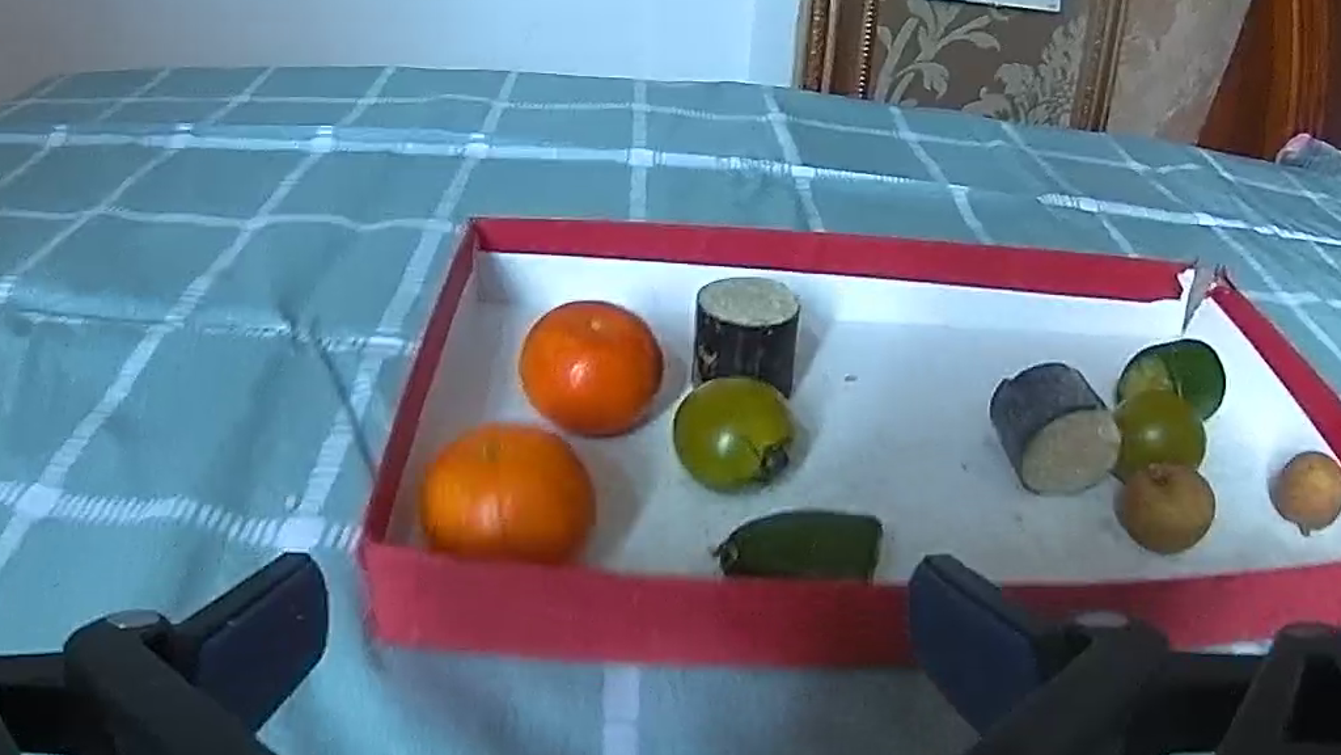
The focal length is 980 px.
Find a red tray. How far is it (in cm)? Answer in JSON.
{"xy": [778, 629], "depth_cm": 21.3}
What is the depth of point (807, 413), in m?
0.32
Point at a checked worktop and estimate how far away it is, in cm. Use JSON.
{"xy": [58, 286], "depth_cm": 36.5}
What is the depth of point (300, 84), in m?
0.64
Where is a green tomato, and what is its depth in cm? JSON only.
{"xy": [732, 433], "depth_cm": 26.6}
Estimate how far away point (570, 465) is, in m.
0.25
